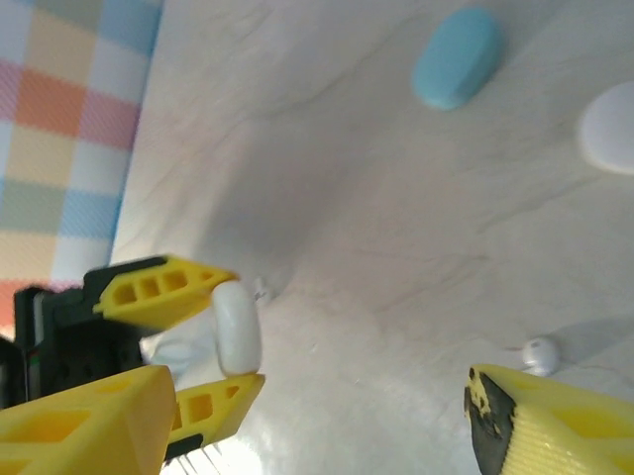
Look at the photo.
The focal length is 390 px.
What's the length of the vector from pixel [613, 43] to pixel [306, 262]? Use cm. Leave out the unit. 24.8
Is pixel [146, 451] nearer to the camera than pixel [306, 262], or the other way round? pixel [146, 451]
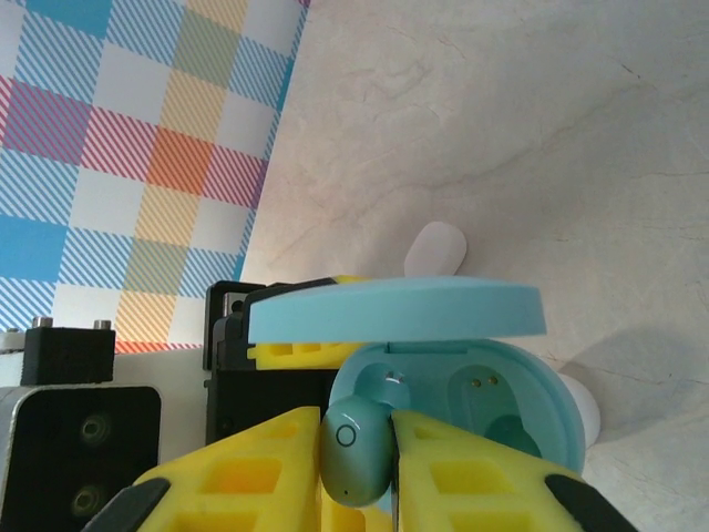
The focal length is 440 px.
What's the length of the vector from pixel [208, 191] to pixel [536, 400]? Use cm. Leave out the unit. 70.9
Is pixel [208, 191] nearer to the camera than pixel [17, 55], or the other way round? pixel [17, 55]
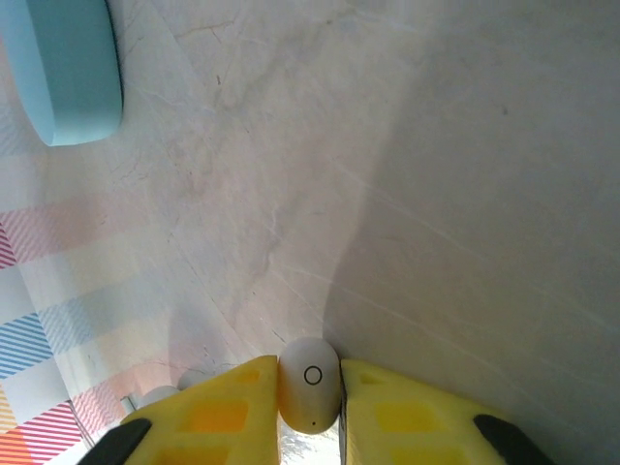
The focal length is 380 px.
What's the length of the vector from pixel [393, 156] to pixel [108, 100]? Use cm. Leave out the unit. 10.9
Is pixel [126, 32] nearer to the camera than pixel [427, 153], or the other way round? pixel [427, 153]
